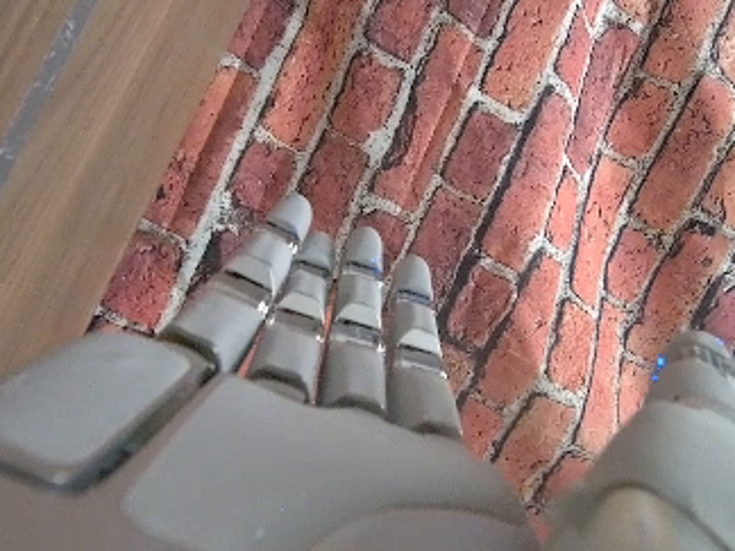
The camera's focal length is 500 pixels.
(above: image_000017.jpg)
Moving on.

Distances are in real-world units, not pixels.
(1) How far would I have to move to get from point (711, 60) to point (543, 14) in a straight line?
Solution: 23.1 cm.
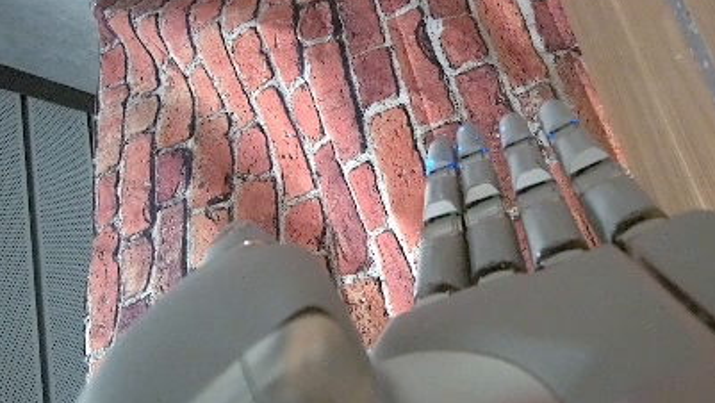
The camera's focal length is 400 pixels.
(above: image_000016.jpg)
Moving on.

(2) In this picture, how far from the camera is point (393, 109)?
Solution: 56.1 cm.
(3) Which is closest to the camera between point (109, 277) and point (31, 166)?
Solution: Point (109, 277).
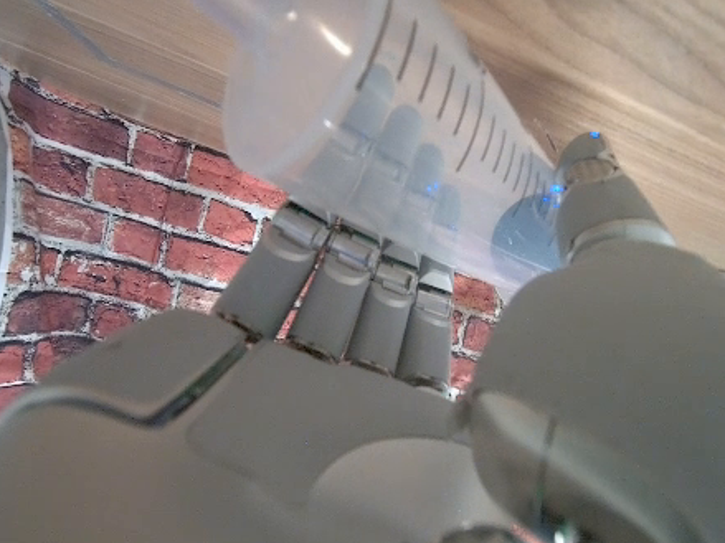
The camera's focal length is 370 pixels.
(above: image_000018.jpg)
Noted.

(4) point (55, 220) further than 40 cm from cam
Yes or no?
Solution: Yes.
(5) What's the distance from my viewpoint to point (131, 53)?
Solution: 34.6 cm.
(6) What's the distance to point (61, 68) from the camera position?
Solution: 48.1 cm.
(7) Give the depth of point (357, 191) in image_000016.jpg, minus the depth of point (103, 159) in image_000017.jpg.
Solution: 19.9 cm.
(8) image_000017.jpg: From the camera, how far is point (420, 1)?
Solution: 55.2 cm.
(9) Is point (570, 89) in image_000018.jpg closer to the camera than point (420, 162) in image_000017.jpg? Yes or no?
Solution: Yes.
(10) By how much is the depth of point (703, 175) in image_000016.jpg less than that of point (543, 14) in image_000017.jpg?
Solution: 28.2 cm.
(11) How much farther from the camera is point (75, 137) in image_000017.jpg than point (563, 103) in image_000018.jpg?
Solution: 14.3 cm.
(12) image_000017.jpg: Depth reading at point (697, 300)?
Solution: 61.9 cm.
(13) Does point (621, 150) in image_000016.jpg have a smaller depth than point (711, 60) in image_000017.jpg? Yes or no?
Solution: Yes.
